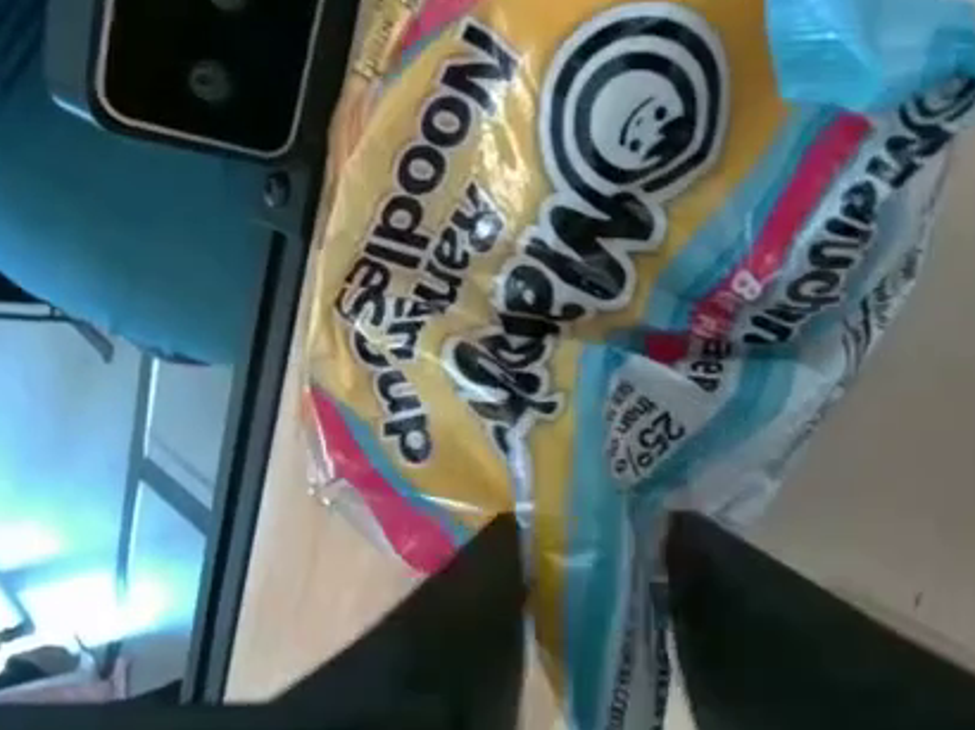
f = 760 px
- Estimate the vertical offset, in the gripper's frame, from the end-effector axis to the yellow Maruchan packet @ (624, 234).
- You need 45 mm up.
